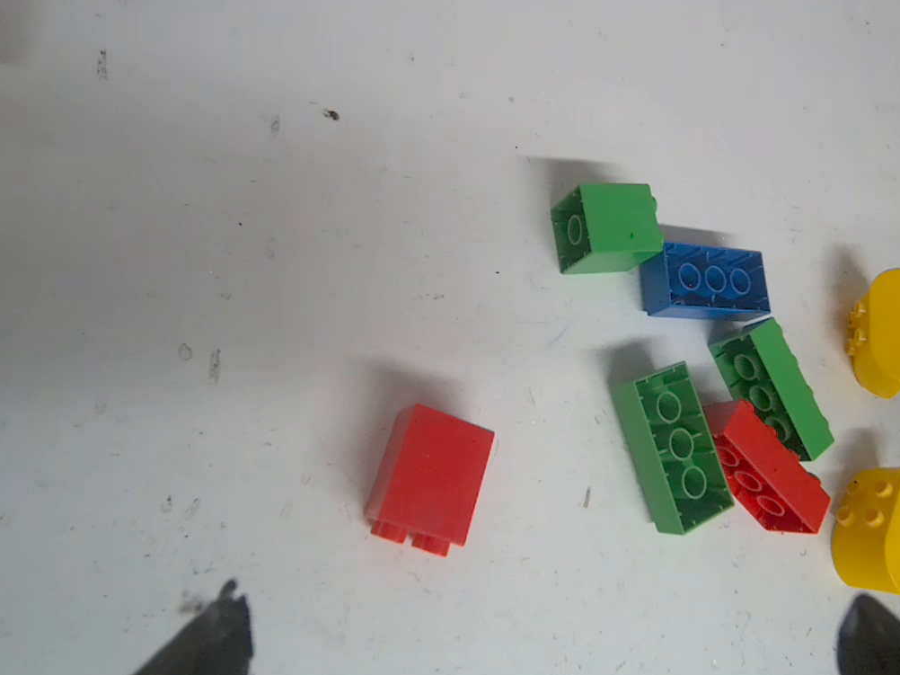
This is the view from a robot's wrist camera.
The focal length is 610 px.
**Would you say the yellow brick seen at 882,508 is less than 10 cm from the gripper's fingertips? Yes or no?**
no

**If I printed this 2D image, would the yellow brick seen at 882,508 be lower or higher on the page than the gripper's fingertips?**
higher

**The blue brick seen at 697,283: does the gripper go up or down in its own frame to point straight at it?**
down

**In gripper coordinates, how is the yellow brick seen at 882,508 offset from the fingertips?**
17.1 cm to the right / 14.4 cm down / 16.0 cm forward

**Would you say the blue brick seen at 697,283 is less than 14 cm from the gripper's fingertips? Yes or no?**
no

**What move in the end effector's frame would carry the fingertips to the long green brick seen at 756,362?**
10.6 cm to the right / 7.9 cm down / 18.5 cm forward

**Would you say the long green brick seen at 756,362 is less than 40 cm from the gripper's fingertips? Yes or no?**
yes

